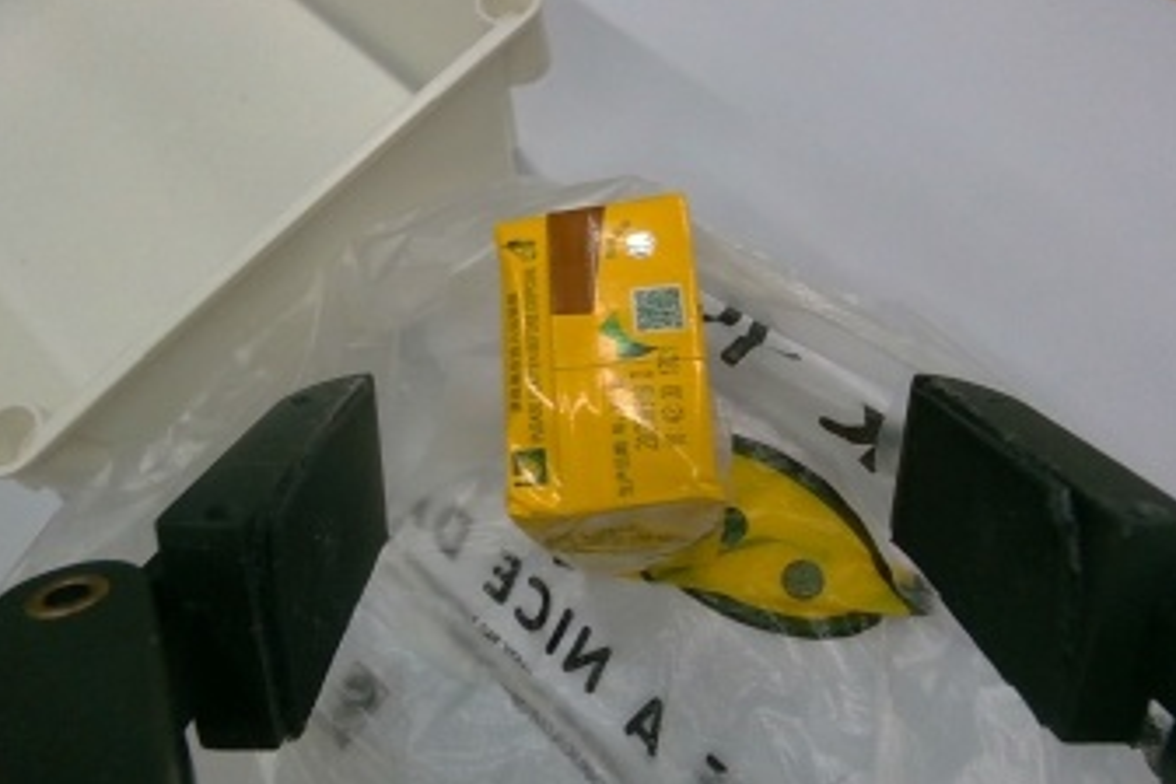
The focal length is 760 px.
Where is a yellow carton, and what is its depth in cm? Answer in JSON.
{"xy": [617, 495], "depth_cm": 13.6}
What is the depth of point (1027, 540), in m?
0.076
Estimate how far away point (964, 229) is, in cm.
26.1
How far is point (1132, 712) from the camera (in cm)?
7.0
